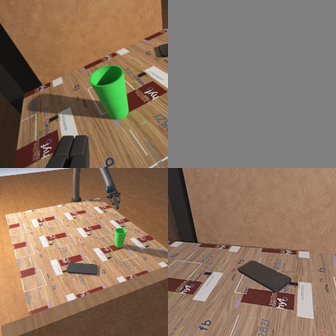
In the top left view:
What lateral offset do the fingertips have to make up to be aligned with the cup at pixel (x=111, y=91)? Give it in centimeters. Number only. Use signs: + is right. 3.3
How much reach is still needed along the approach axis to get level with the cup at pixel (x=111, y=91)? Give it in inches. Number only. 6.3
